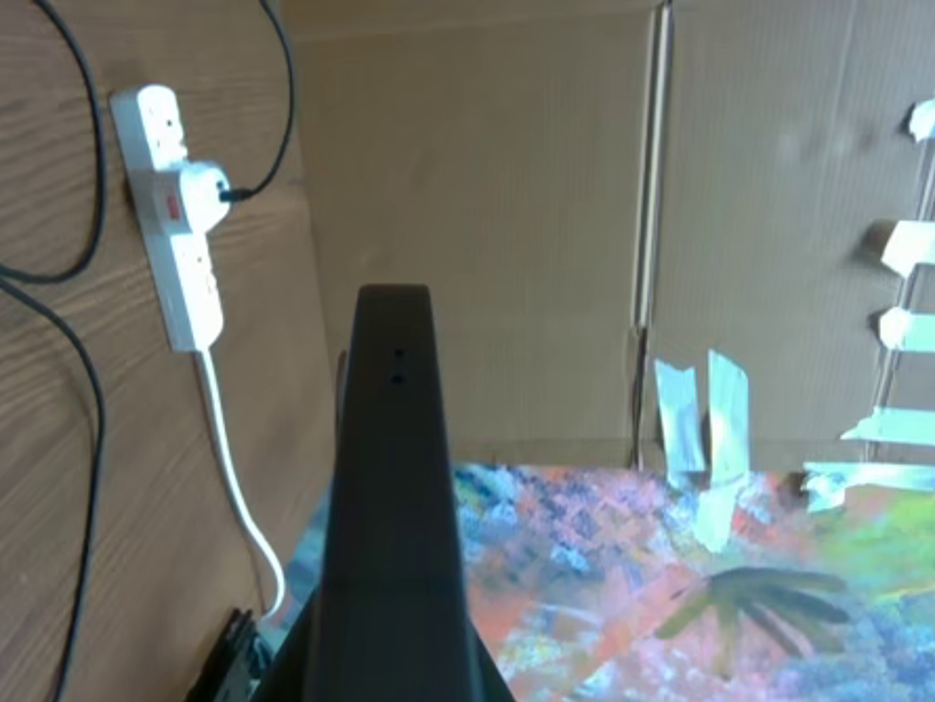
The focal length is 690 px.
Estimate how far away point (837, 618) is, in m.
1.058
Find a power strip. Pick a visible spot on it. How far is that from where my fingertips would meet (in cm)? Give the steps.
Where the fingertips would meet: pixel (389, 621), depth: about 9.5 cm
Power strip: pixel (177, 188), depth: about 49.8 cm
Forward = object depth - fingertip depth = 49.8 - 9.5 = 40.3 cm
Right of the fingertips: about -15.9 cm
Down from the fingertips: about -17.4 cm
Distance = sqrt(forward^2 + right^2 + down^2) = sqrt(40.3^2 + (-15.9)^2 + (-17.4)^2) = 46.7 cm
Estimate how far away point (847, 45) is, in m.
0.749
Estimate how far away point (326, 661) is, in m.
0.064
